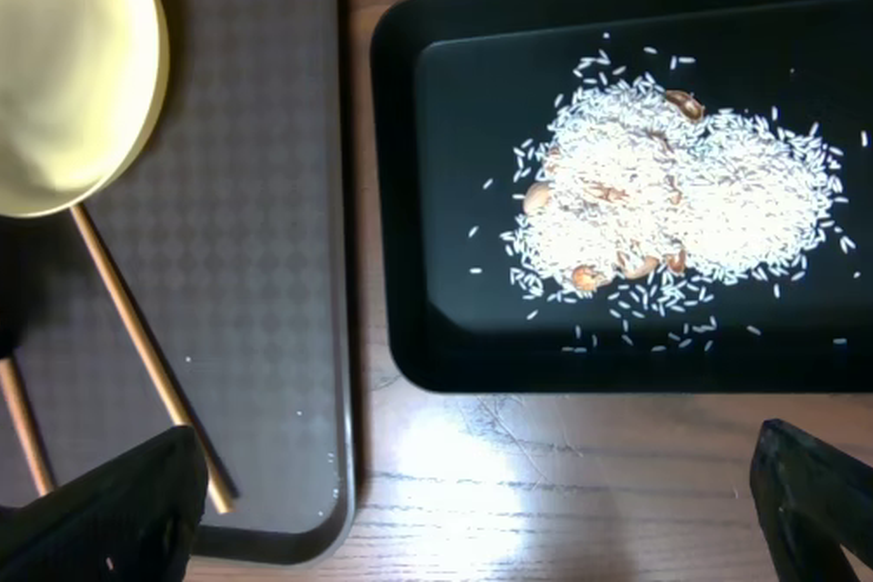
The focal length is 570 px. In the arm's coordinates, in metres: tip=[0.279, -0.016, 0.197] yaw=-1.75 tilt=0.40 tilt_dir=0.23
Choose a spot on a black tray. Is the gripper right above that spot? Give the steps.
Black tray: at (863, 42)
Going straight down, the gripper lands at: (534, 308)
Offset right in the picture ≈ 0.150 m
Offset up in the picture ≈ 0.129 m
Picture right, in the arm's axes = (cos(yaw), sin(yaw)) = (cos(-1.75), sin(-1.75)) = (-0.178, -0.984)
Picture up, in the arm's axes = (-sin(yaw), cos(yaw)) = (0.984, -0.178)
Move = offset right · picture right + offset up · picture up = 0.150 · (-0.178, -0.984) + 0.129 · (0.984, -0.178) = (0.100, -0.171) m
Target = tip + move = (0.279, -0.016) + (0.100, -0.171) = (0.379, -0.187) m
Distance to move = √(0.100² + (-0.171)²) = 0.198 m
Lined up (within 0.02 m)? 0.198 ≥ 0.02, so no
